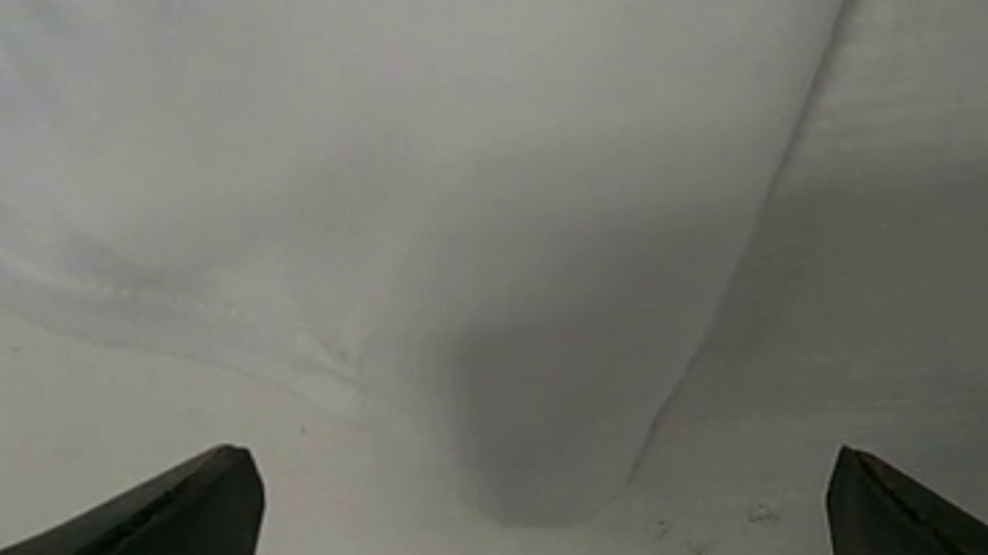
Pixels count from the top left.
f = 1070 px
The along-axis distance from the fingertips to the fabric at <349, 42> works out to 0.07 m.
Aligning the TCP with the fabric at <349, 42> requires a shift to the left.
